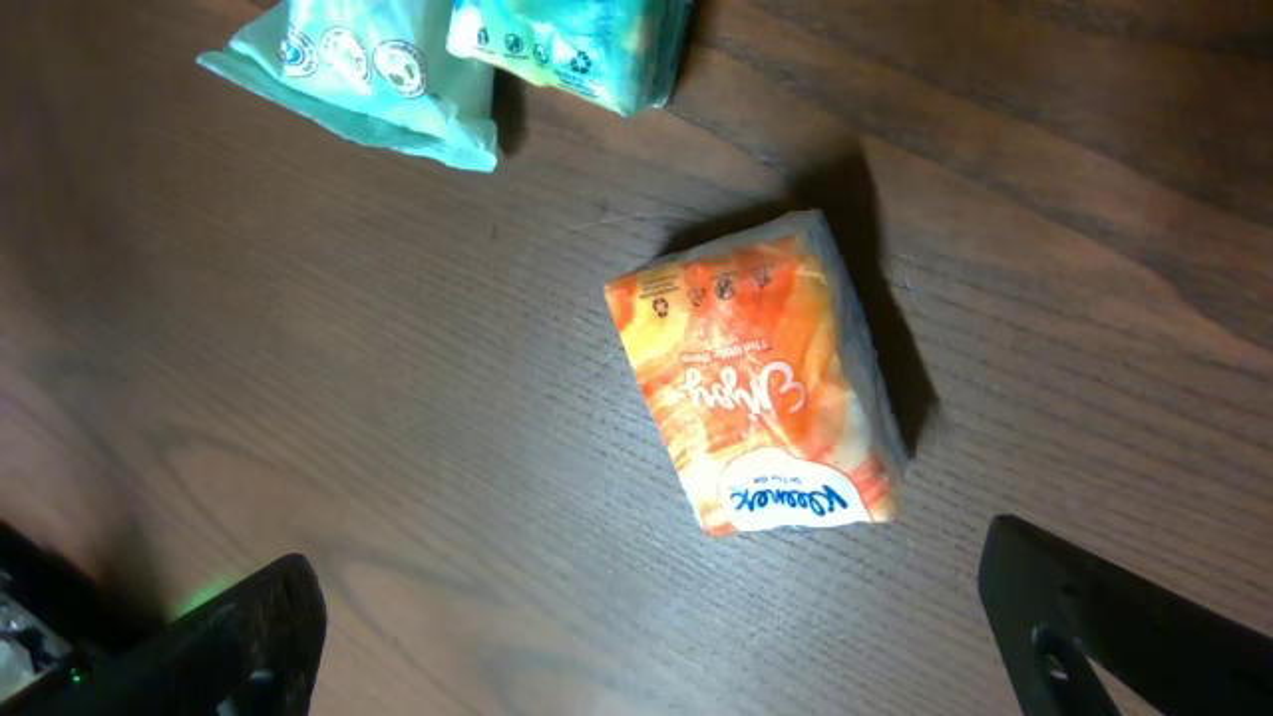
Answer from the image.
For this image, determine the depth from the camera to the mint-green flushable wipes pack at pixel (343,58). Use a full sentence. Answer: The camera depth at the mint-green flushable wipes pack at pixel (343,58) is 16.0 centimetres.
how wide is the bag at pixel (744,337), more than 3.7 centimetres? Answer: Yes.
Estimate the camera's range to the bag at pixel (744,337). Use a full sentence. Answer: The distance between the lens and the bag at pixel (744,337) is 14.3 centimetres.
